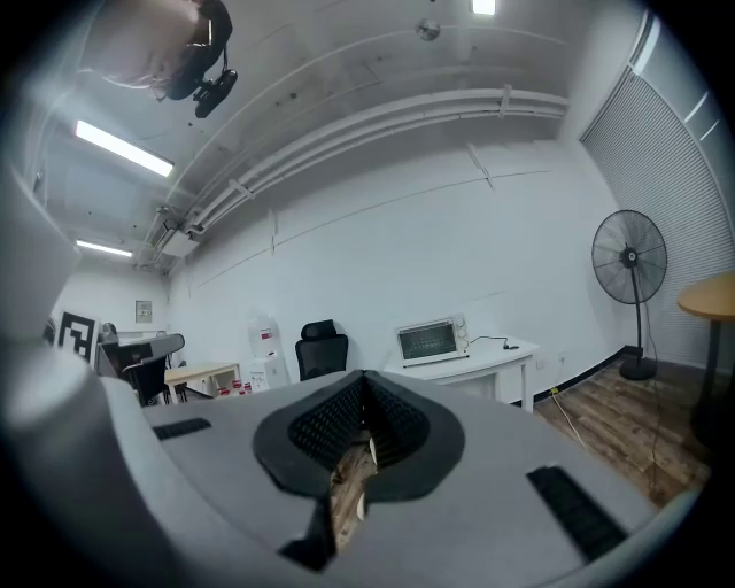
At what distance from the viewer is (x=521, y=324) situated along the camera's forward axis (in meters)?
1.206

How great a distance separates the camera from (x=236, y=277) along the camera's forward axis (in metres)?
2.220

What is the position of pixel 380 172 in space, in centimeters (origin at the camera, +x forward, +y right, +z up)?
(171.8, 16.3, 134.8)

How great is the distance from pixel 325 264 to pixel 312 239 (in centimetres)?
36.1

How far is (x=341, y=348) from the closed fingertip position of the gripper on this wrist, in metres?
1.497

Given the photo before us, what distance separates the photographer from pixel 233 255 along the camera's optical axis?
2.297m

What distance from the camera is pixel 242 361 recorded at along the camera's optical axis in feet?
6.763

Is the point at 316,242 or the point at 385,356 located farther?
the point at 316,242

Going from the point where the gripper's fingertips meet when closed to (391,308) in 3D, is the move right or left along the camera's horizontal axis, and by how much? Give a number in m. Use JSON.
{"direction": "right", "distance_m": 0.230}

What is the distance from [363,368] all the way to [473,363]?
1017 mm

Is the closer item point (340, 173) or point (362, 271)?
point (362, 271)

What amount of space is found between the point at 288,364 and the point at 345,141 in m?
2.466

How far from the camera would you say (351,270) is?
1.683 metres

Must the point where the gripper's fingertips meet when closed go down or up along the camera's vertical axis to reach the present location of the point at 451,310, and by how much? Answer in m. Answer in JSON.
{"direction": "down", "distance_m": 0.094}

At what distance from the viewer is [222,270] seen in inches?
93.14

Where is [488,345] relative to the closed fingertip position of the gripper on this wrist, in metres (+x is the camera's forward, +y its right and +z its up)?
(0.904, 0.833, -0.296)

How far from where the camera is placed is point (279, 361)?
1.779 metres

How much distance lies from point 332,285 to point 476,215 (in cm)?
154.5

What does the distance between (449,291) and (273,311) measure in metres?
1.900

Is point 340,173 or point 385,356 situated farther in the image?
point 340,173

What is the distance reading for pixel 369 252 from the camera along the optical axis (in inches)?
64.91

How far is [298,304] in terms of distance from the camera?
1832mm

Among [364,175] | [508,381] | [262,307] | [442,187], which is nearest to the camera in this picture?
[508,381]

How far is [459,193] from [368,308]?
1441 millimetres

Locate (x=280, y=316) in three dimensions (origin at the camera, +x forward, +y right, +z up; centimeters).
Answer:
(189.3, -98.6, -26.6)

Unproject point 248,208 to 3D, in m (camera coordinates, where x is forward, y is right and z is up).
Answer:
(2.323, -1.878, 1.362)

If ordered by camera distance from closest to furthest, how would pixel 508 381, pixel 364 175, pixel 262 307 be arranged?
pixel 508 381 < pixel 364 175 < pixel 262 307
